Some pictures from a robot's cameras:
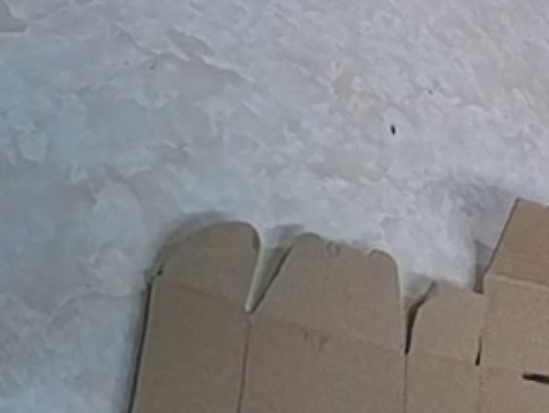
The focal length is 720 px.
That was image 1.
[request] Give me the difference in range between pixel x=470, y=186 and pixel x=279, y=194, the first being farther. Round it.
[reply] 7 cm
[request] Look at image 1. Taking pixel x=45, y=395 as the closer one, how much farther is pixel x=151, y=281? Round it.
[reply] 4 cm
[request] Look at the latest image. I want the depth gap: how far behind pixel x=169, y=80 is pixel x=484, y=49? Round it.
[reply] 15 cm
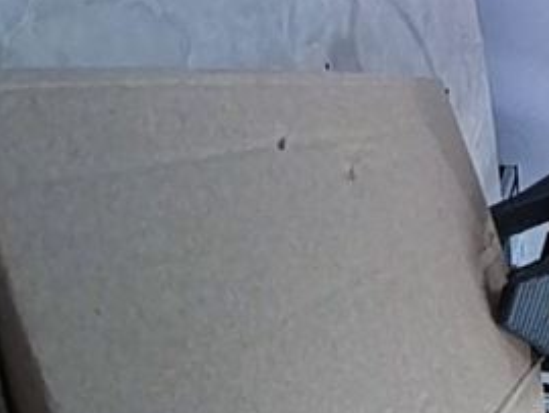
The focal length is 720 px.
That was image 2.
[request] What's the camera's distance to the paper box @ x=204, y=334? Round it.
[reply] 10 cm
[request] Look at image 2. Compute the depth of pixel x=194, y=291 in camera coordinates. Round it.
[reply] 10 cm
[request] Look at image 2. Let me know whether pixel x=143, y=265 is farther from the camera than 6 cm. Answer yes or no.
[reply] Yes
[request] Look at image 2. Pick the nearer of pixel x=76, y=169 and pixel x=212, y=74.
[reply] Pixel x=76, y=169
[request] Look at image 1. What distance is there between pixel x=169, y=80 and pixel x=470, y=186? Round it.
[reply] 20 cm
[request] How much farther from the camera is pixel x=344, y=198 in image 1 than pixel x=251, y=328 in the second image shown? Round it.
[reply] 29 cm
